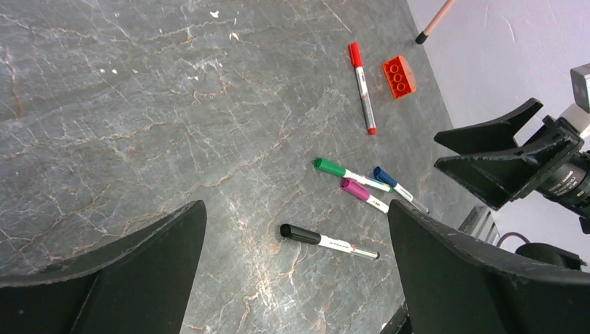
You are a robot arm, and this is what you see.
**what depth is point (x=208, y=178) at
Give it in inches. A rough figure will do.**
Around 9 inches.

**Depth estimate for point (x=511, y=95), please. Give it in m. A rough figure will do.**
Around 0.67 metres.

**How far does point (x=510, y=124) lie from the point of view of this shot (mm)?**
Around 380 millimetres.

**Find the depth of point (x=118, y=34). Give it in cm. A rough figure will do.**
Around 22 centimetres.

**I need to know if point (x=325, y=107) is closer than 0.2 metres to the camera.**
No.

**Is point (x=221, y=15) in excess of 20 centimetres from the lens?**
Yes.

